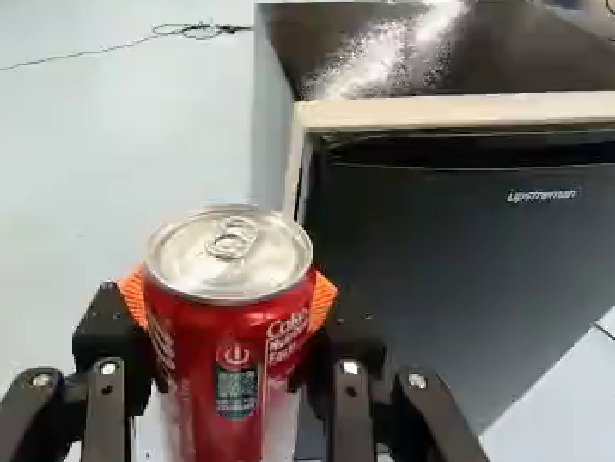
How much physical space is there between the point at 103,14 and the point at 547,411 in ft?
10.84

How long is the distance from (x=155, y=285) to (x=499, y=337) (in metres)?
0.62

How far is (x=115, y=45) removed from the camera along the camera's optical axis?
7.727ft

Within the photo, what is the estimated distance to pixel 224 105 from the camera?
6.451 feet

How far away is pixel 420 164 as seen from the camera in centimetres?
39.5

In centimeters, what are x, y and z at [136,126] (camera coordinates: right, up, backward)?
(-77.4, 47.4, -174.5)

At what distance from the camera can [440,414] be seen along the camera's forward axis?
12.4 centimetres

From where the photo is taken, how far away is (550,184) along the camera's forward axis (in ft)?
1.44

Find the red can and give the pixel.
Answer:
(231, 399)

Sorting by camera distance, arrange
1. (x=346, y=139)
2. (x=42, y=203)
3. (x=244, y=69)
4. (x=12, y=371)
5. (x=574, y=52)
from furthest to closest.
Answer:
(x=244, y=69) > (x=42, y=203) > (x=12, y=371) > (x=574, y=52) > (x=346, y=139)

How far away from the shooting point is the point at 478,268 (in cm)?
51.6

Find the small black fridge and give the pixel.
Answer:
[509,267]

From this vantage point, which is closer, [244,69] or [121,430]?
[121,430]

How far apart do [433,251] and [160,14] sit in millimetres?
3108

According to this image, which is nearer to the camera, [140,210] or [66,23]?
[140,210]

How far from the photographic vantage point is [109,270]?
117.2cm

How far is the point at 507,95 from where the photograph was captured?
18.36 inches

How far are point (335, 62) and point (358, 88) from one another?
67 millimetres

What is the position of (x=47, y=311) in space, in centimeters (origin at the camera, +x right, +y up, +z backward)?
(-71.1, -22.7, -104.1)
